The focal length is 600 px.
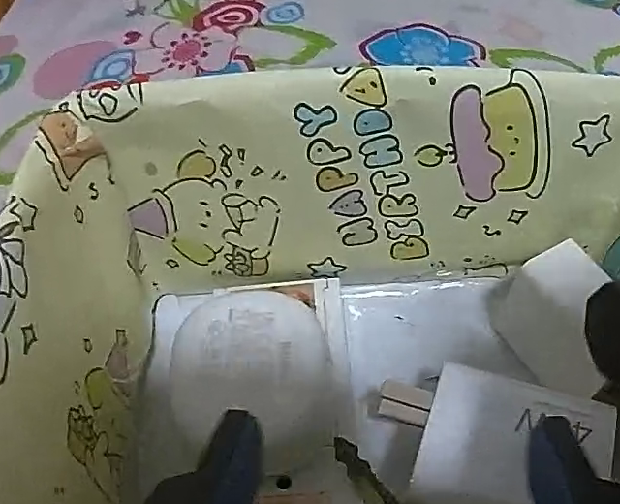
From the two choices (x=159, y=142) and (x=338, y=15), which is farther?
(x=338, y=15)

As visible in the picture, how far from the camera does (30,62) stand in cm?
36.7

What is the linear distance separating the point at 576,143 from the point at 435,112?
0.047 metres

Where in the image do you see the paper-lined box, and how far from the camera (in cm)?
(345,137), 16.8 cm

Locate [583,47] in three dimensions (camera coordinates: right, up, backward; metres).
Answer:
(0.180, 0.141, -0.354)

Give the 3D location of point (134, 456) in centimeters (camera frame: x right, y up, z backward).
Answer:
(-5.6, -6.3, -17.2)

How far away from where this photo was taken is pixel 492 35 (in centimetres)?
36.1

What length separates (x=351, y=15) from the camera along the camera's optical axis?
37.9 cm

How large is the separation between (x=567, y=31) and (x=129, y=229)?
331 mm

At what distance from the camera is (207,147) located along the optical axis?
0.170m

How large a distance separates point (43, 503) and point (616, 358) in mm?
121

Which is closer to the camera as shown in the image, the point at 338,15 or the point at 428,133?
the point at 428,133

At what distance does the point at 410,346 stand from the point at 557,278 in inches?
2.26

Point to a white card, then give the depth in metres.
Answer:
[510, 437], 0.151 metres

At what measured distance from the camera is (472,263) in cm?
20.5

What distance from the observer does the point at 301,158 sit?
171mm

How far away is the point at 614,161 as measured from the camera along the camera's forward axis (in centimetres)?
17.4

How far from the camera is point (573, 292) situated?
0.564 ft
